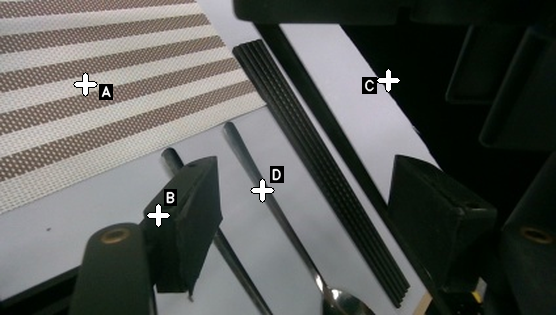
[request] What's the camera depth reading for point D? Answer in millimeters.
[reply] 199
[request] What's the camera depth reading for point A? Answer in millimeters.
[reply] 168
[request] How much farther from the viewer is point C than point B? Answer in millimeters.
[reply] 267
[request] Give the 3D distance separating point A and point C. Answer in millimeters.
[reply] 301
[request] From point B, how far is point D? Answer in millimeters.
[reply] 131
